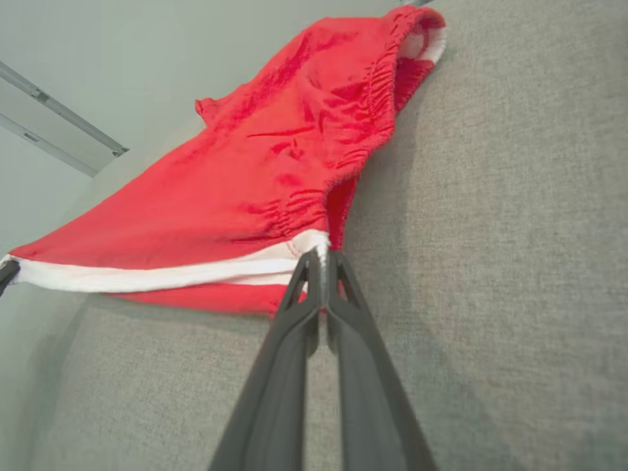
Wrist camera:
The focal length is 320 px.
the spot at pixel <59, 394> depth estimate: 25.9 centimeters
viewer distance to the spot at pixel <547, 118>: 12.5 centimeters
nearest to cam (the garment at <260, 176>|the spot at pixel <5, 81>): the garment at <260, 176>
the spot at pixel <444, 59> z distance from camera: 16.9 centimeters
more distant: the spot at pixel <553, 86> or the spot at pixel <87, 135>: the spot at pixel <87, 135>
